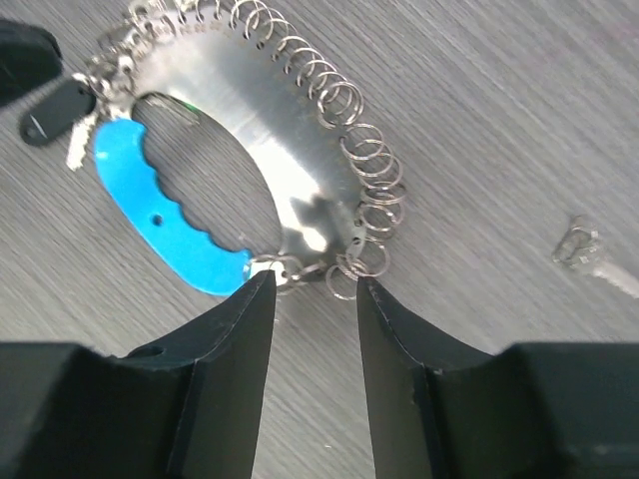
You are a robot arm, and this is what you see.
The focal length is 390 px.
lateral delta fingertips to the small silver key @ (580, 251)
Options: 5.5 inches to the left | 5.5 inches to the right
5.5 inches to the right

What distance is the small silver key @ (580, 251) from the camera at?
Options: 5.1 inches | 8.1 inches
8.1 inches

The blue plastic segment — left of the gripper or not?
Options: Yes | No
Yes

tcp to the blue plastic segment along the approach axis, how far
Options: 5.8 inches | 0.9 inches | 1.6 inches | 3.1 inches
1.6 inches

